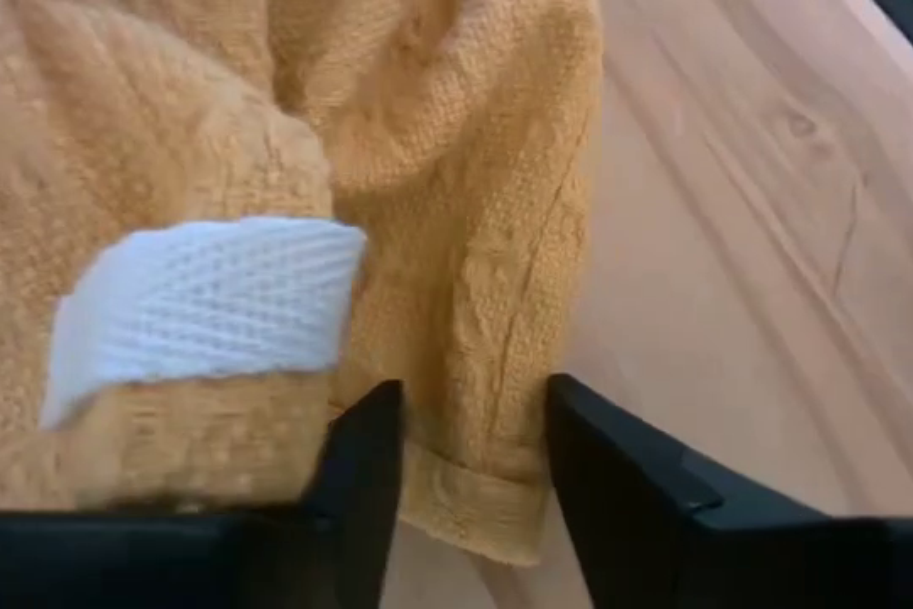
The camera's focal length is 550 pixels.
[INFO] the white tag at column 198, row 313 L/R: Left.
